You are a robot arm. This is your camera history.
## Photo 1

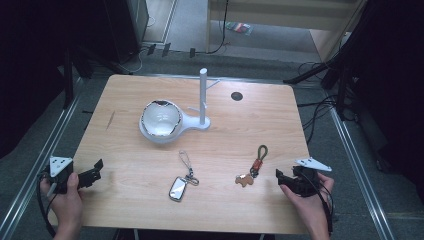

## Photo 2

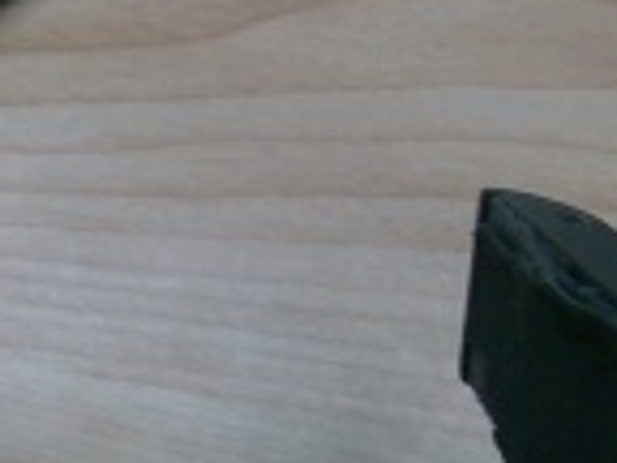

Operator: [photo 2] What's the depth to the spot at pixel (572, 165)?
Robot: The distance between the camera and the spot at pixel (572, 165) comes out to 6.5 in.
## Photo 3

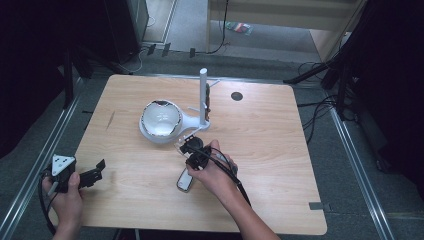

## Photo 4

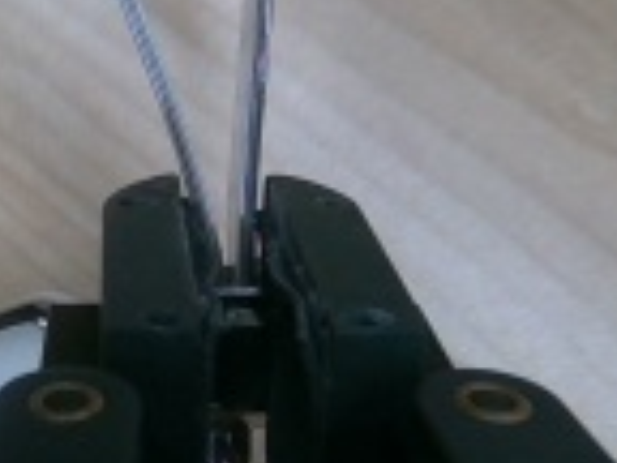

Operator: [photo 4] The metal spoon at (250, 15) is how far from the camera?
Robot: Measured from the camera, the metal spoon at (250, 15) is 5.9 in away.
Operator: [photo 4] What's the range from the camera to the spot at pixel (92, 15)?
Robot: The distance from the camera to the spot at pixel (92, 15) is 5.9 in.
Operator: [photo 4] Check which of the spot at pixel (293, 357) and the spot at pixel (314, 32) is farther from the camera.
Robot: Of the spot at pixel (293, 357) and the spot at pixel (314, 32), the one sitting further away is the spot at pixel (314, 32).
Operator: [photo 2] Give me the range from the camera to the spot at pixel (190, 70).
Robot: The camera is separated from the spot at pixel (190, 70) by 6.5 in.
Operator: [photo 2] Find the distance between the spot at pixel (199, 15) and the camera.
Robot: Seen from the camera, the spot at pixel (199, 15) lies at a depth of 6.7 in.
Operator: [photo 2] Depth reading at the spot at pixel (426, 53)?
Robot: Along the camera's viewing axis, the spot at pixel (426, 53) is 6.8 in out.
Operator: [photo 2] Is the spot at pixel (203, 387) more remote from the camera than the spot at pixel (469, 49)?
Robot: No
